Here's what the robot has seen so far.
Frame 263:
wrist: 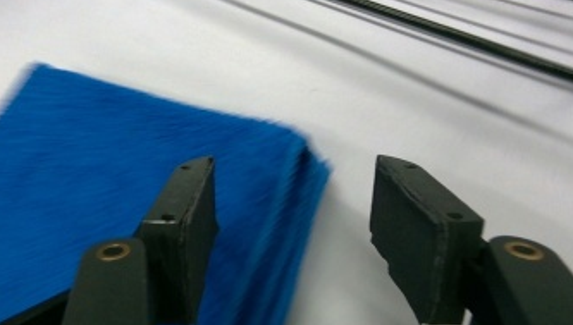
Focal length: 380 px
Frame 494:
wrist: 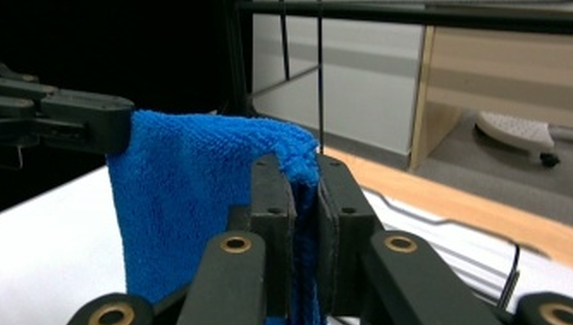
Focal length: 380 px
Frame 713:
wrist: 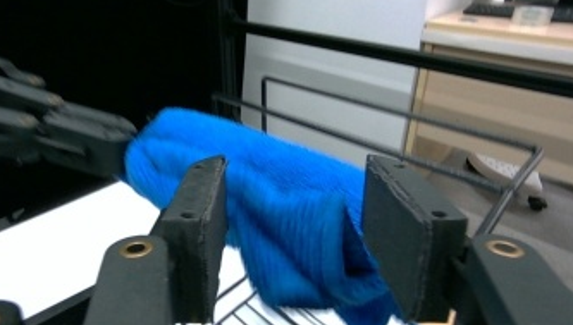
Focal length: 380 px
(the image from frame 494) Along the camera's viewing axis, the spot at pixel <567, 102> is 1.219 metres out.
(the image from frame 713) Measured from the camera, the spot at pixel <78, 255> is 0.479 metres away.
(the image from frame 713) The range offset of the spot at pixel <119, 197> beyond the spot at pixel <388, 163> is 0.496 metres.
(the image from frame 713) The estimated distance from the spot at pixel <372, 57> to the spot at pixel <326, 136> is 0.603 metres.
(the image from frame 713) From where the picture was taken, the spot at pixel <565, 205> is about 1.618 metres away.
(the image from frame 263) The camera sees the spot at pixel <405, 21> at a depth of 0.173 metres.
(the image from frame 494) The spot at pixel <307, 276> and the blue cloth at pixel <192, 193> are 0.077 metres apart.
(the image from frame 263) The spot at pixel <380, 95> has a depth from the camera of 0.155 metres.
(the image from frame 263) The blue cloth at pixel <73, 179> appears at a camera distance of 0.152 metres.
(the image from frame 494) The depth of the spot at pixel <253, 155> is 0.118 metres.
